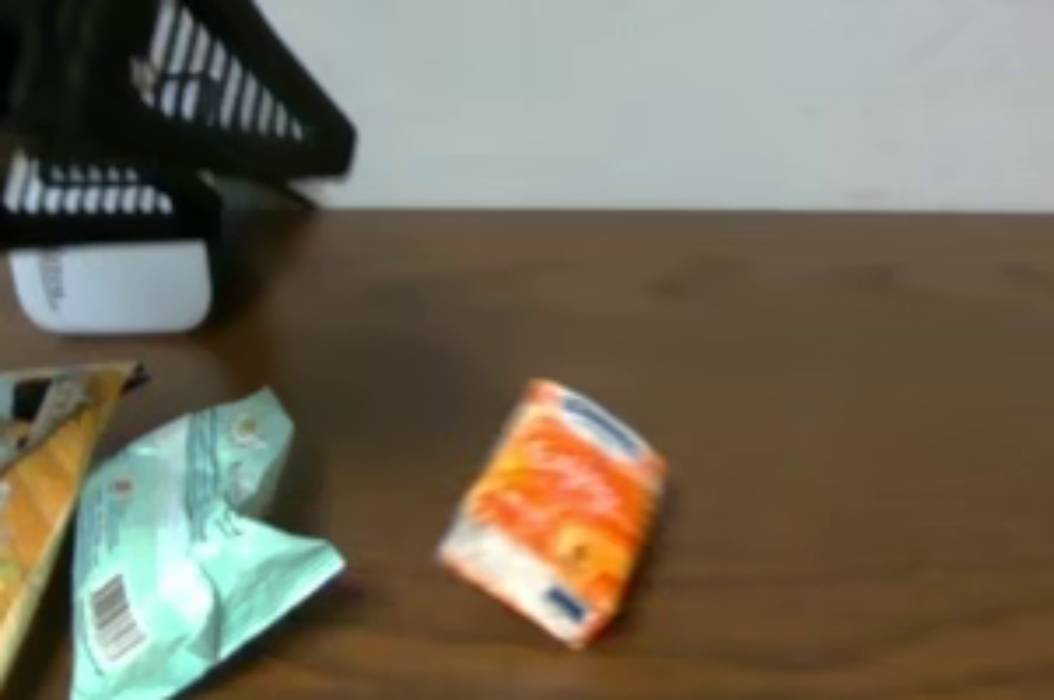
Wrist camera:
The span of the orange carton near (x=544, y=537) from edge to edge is 0.054 m.
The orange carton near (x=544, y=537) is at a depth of 0.330 m.
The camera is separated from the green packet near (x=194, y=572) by 0.312 m.
